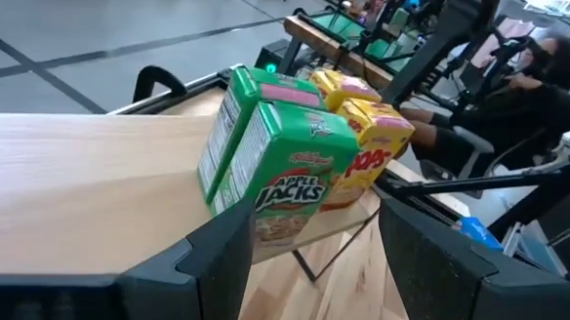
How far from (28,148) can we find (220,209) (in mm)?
158

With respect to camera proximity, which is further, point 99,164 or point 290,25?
point 290,25

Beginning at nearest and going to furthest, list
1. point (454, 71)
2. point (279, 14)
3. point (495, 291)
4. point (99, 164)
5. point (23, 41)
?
1. point (495, 291)
2. point (99, 164)
3. point (23, 41)
4. point (454, 71)
5. point (279, 14)

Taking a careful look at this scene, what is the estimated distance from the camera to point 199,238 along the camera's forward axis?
0.240 ft

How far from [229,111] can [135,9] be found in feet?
11.16

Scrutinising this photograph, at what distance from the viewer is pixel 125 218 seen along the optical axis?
0.803 feet

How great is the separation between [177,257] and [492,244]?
581mm

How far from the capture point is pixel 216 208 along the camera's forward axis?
267 millimetres

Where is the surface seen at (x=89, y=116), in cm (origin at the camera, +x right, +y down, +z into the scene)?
(-18.9, -4.2, 30.8)

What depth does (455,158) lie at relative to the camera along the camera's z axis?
1.73m

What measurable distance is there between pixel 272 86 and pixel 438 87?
232.7 centimetres

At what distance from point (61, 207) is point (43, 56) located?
7.405ft

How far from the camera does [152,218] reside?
0.835 feet

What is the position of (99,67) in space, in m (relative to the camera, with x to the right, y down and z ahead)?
(-1.221, -0.606, 2.088)

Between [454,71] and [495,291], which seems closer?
[495,291]

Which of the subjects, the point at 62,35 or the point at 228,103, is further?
the point at 62,35

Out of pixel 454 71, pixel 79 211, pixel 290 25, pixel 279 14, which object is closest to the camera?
pixel 79 211

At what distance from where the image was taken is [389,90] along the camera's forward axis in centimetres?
63.7

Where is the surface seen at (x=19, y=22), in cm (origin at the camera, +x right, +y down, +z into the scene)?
(-173.3, -89.3, 208.0)

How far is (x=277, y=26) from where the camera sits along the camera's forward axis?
178.59 inches

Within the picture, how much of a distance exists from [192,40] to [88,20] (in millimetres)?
852

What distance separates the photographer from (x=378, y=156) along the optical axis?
32.5 centimetres

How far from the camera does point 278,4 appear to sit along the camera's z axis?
16.562ft
